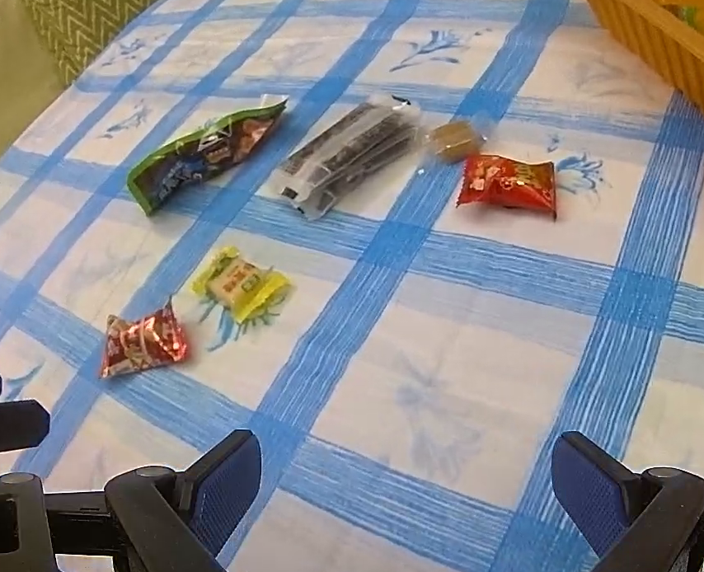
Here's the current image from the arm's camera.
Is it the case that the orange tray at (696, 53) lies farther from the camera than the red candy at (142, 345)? no
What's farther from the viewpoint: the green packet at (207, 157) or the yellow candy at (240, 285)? green packet
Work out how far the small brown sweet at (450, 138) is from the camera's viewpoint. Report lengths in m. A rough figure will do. 0.31
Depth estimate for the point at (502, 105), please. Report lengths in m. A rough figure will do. 0.34
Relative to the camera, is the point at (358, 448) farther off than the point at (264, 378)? no
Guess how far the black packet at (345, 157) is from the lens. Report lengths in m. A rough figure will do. 0.32
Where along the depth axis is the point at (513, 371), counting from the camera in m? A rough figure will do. 0.23
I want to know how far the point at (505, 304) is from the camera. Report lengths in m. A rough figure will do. 0.25
